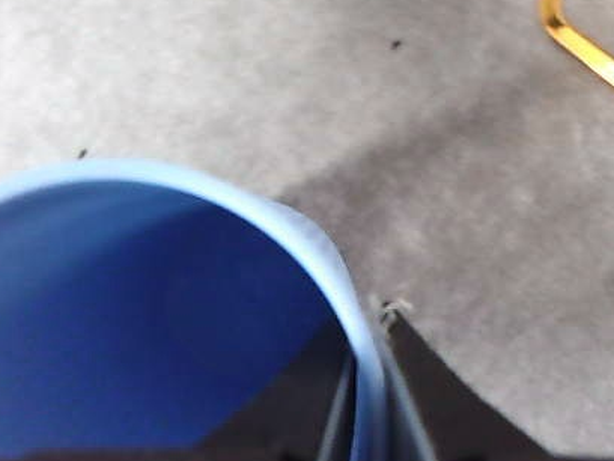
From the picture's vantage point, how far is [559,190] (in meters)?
0.192

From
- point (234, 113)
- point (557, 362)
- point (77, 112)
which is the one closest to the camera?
point (557, 362)

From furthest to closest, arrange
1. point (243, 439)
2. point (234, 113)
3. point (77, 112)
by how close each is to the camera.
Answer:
point (77, 112)
point (234, 113)
point (243, 439)

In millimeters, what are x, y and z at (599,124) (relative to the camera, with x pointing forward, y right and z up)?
(188, 85, 31)

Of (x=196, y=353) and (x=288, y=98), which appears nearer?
(x=196, y=353)

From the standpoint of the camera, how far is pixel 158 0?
0.247m

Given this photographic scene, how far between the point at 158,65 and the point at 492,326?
14.6 centimetres

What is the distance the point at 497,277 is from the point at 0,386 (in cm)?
12.9

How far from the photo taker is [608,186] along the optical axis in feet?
0.612

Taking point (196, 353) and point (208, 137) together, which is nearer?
point (196, 353)

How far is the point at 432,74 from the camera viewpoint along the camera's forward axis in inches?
8.18

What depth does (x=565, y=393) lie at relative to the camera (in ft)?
0.618

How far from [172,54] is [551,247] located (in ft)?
0.478

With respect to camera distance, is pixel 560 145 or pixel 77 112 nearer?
pixel 560 145

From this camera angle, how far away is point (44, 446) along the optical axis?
5.65 inches

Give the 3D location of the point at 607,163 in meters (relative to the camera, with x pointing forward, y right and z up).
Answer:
(0.187, 0.086, 0.019)

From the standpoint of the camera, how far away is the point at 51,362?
0.493ft

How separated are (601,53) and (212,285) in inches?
5.15

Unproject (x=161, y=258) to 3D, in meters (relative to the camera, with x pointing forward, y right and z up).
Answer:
(0.183, -0.038, -0.007)

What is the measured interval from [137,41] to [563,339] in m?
0.177

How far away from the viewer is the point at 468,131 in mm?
203

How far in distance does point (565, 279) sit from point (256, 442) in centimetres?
13.4

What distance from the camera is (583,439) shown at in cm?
18.6
